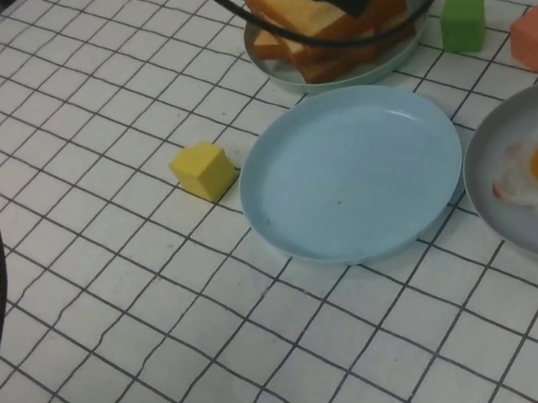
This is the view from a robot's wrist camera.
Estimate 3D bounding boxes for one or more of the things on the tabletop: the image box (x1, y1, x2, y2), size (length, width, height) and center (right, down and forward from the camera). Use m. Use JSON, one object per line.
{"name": "yellow cube", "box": [169, 142, 238, 202], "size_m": [0.040, 0.038, 0.037], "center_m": [-0.054, -0.023, 0.623]}
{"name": "light blue plate", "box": [240, 85, 462, 263], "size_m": [0.176, 0.174, 0.018], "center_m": [0.070, -0.025, 0.587]}

